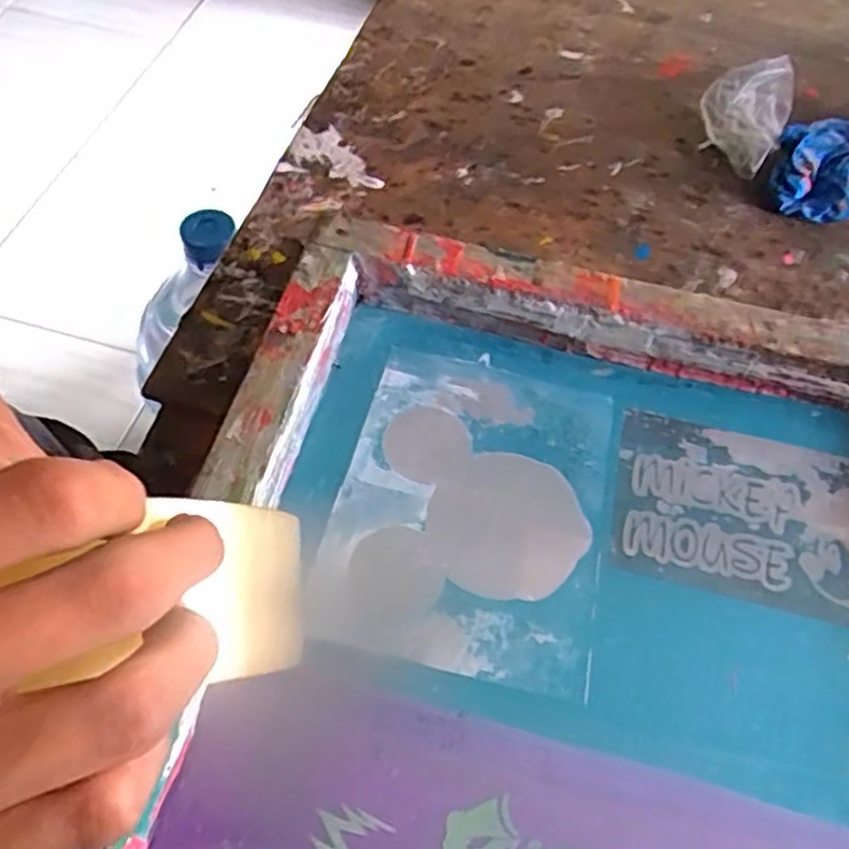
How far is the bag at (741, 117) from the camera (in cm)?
53.4
